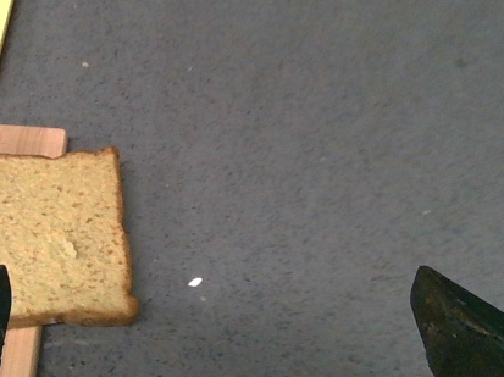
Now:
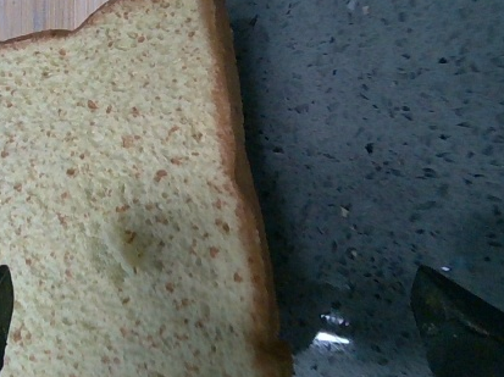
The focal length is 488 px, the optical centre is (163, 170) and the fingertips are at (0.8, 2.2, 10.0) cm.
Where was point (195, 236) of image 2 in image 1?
[102, 245]
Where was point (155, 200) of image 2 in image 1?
[85, 229]
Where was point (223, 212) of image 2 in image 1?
[116, 237]
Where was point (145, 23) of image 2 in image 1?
[89, 162]
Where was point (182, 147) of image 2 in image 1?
[101, 210]
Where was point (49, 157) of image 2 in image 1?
[32, 206]
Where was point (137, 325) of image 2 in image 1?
[70, 282]
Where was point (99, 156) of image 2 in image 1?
[60, 209]
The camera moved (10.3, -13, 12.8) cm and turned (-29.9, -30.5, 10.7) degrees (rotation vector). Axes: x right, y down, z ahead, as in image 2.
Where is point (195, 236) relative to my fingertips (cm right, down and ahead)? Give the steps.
In image 1: (102, 245)
Lens distortion: small
Without the rotation = (102, 245) rotated by (29.9, 30.5, -10.7) degrees = (374, -46)
Shift in y = -46 - 236 = -282 px
Pixels from centre = -46 - 170 = -216 px
Depth = (focal length * move down - pixels from centre * move ahead) / shift = (488 * (-13) - (-216) * 12.8) / (-282) = (-6344 - (-2764.8)) / (-282) = -3579.2 / (-282) = 12.7 cm
Right of the camera = (x - centre x) * depth / focal length = (195 - 163) * 12.7 / 488 = 0.8 cm
Down from the camera = (y - centre y) * depth / focal length = (236 - 170) * 12.7 / 488 = 1.7 cm
Offset = (right, down, depth) - fingertips = (0.8, 1.7, 12.7) - (0.8, 2.2, 10.0) = (0.0, -0.5, 2.7) cm
Would the fingertips close on that exact spot? no
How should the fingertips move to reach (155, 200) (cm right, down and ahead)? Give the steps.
In image 1: (85, 229)
Lens distortion: small
Without the rotation = (85, 229) rotated by (29.9, 30.5, -10.7) degrees = (351, -60)
Shift in y = -60 - 200 = -260 px
Pixels from centre = -60 - 170 = -230 px
Depth = (focal length * move down - pixels from centre * move ahead) / shift = (488 * (-13) - (-230) * 12.8) / (-260) = (-6344 - (-2944)) / (-260) = -3400 / (-260) = 13.1 cm
Right of the camera = (x - centre x) * depth / focal length = (155 - 163) * 13.1 / 488 = -0.2 cm
Down from the camera = (y - centre y) * depth / focal length = (200 - 170) * 13.1 / 488 = 0.8 cm
Offset = (right, down, depth) - fingertips = (-0.2, 0.8, 13.1) - (0.8, 2.2, 10.0) = (-1.0, -1.4, 3.1) cm
Would the fingertips close on that exact spot? no
